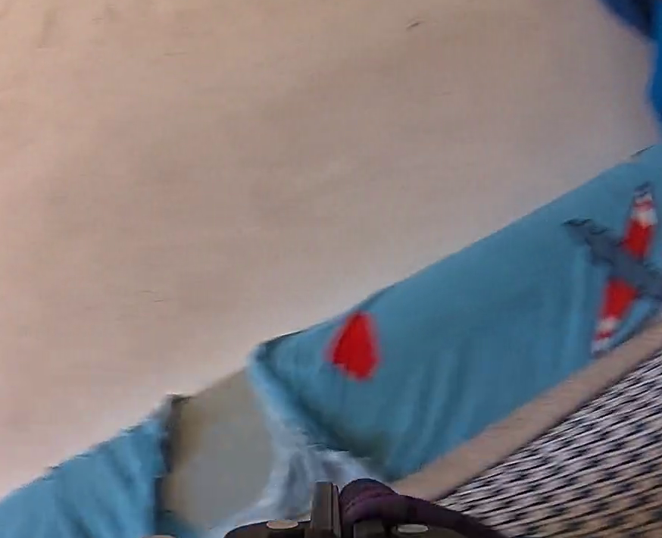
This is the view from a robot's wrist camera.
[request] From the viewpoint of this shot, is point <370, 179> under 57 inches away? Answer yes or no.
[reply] Yes.
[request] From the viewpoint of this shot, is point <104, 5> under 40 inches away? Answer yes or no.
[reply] Yes.
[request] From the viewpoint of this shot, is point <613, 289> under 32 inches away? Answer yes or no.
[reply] Yes.
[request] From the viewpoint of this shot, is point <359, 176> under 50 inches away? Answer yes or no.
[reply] Yes.
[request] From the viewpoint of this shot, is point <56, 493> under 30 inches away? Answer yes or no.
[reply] Yes.
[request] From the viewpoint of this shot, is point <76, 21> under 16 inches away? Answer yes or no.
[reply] No.
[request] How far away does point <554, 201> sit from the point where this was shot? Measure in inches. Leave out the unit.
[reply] 23.0
